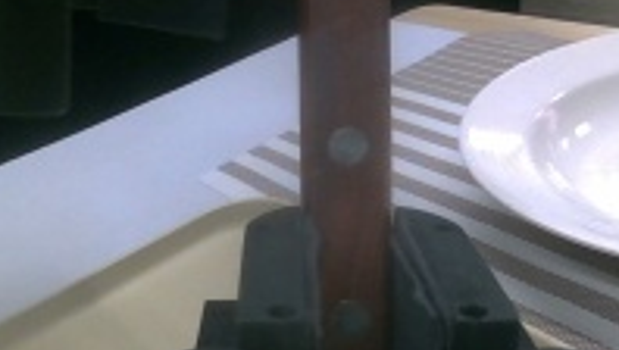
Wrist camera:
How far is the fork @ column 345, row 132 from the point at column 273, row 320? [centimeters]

Roughly 2.9cm.

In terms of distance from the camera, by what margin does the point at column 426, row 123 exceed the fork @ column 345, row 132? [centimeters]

Roughly 30.7cm.

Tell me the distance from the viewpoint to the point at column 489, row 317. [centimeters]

Roughly 7.2cm.

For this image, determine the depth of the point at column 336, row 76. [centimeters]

Roughly 9.1cm.

